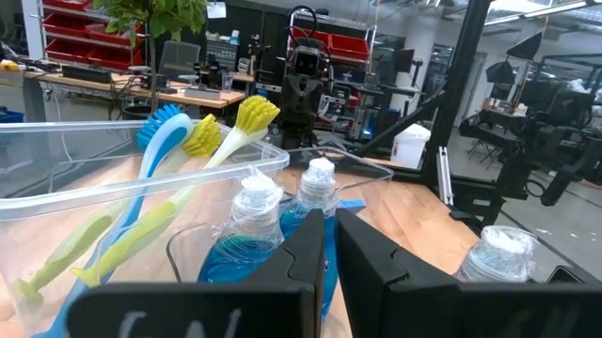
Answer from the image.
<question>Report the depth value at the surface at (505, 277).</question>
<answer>165 millimetres</answer>
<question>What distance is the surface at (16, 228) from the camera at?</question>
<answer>171 millimetres</answer>
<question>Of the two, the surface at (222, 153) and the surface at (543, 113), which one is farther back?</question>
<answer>the surface at (543, 113)</answer>
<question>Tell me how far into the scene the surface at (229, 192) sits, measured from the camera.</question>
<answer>272 millimetres</answer>
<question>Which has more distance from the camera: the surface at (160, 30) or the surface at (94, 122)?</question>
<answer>the surface at (160, 30)</answer>
